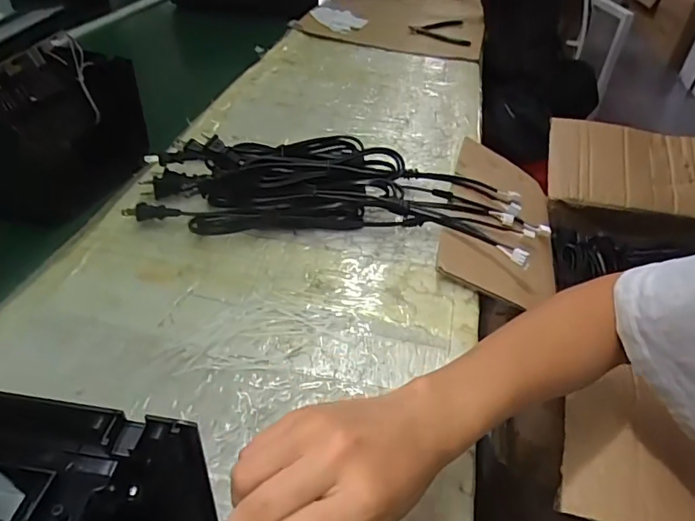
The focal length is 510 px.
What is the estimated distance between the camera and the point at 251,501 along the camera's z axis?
0.222 metres

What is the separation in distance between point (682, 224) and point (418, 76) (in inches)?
19.84

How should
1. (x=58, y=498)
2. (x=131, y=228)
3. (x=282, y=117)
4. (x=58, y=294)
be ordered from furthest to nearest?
(x=282, y=117) → (x=131, y=228) → (x=58, y=294) → (x=58, y=498)

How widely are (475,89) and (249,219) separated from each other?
58.8 cm

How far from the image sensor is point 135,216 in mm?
534

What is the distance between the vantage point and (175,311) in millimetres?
456

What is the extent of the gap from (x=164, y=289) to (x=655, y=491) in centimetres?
46.2

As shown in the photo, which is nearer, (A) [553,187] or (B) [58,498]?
(B) [58,498]

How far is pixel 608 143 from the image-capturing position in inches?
31.24

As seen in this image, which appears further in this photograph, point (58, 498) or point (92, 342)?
point (92, 342)

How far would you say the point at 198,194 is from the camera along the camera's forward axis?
55.7 centimetres

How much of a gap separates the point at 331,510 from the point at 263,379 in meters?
0.198

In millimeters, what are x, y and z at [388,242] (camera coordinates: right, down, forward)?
(45, -20, 555)

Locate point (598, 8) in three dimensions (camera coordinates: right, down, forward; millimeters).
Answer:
(926, -931, 1863)

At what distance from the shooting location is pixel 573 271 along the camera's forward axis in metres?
0.674

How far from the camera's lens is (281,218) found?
549 millimetres

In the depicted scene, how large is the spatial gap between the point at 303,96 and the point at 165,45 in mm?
641

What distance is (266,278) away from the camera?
0.493 m

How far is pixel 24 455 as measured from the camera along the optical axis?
0.804 ft

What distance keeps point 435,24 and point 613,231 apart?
66.1cm

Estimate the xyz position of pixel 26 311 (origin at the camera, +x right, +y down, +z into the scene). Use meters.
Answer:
(-0.276, 0.044, 0.434)

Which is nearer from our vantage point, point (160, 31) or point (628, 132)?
point (628, 132)

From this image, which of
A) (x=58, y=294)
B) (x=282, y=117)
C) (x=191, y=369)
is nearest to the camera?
(x=191, y=369)
